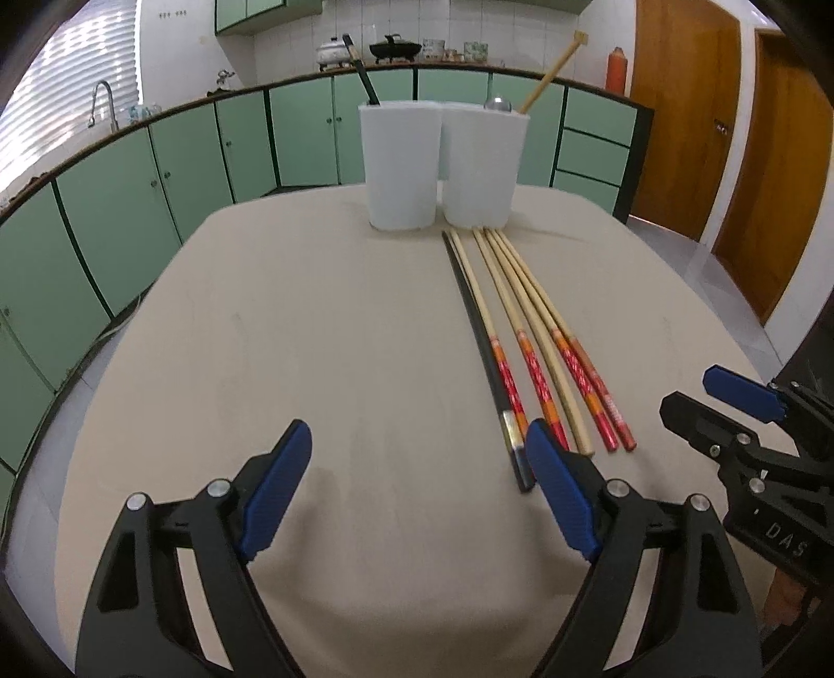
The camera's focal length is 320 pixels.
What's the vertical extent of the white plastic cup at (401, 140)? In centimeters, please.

12.1 cm

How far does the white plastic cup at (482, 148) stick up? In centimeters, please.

11.6 cm

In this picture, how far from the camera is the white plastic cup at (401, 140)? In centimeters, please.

22.9 cm

